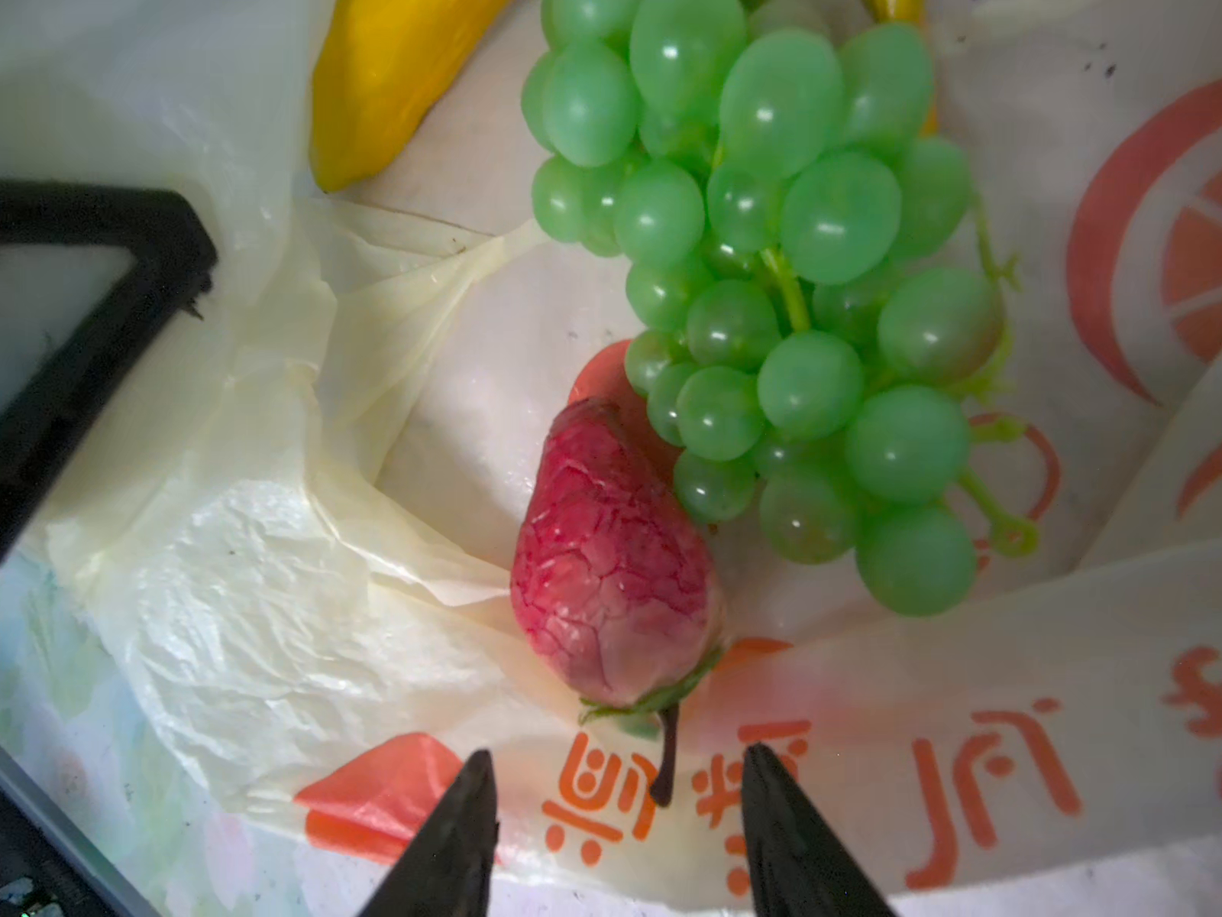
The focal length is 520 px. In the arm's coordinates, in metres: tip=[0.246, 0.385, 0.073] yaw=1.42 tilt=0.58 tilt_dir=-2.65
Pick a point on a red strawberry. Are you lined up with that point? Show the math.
Red strawberry: at (609, 555)
Where the gripper would land: (644, 717)
Error right in the picture ≈ -0.006 m
Error up in the picture ≈ 0.033 m
Picture right, in the arm's axes = (cos(yaw), sin(yaw)) = (cos(1.42), sin(1.42)) = (0.150, 0.989)
Picture up, in the arm's axes = (-sin(yaw), cos(yaw)) = (-0.989, 0.150)
Move = error right · picture right + error up · picture up = -0.006 · (0.150, 0.989) + 0.033 · (-0.989, 0.150) = (-0.034, -0.001) m
Target = tip + move = (0.246, 0.385) + (-0.034, -0.001) = (0.212, 0.384) m
Distance to move = √((-0.034)² + (-0.001)²) = 0.034 m
Lined up (within 0.02 m)? 0.034 ≥ 0.02, so no
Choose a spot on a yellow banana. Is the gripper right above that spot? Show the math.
Yellow banana: at (376, 87)
Where the gripper would land: (644, 717)
Error right in the picture ≈ -0.086 m
Error up in the picture ≈ 0.155 m
Picture right, in the arm's axes = (cos(yaw), sin(yaw)) = (cos(1.42), sin(1.42)) = (0.150, 0.989)
Picture up, in the arm's axes = (-sin(yaw), cos(yaw)) = (-0.989, 0.150)
Move = error right · picture right + error up · picture up = -0.086 · (0.150, 0.989) + 0.155 · (-0.989, 0.150) = (-0.166, -0.062) m
Target = tip + move = (0.246, 0.385) + (-0.166, -0.062) = (0.080, 0.323) m
Distance to move = √((-0.166)² + (-0.062)²) = 0.177 m
Lined up (within 0.02 m)? 0.177 ≥ 0.02, so no
